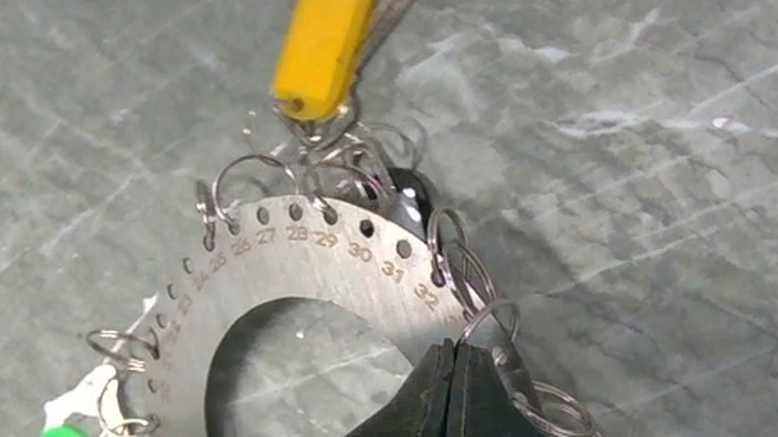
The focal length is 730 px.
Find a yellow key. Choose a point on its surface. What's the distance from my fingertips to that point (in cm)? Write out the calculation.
Where the fingertips would meet: pixel (460, 364), depth ≈ 14.9 cm
Yellow key: pixel (315, 73), depth ≈ 19.9 cm
Ahead = object depth - fingertip depth = 19.9 - 14.9 = 5.0 cm
Right of the fingertips ≈ -4.2 cm
Down from the fingertips ≈ -7.3 cm
Distance = √(ahead² + right² + down²) = √(5.0² + (-4.2)² + (-7.3)²) = 9.8 cm
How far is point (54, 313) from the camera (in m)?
0.24
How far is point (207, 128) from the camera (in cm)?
22.0
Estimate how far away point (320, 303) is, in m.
0.21
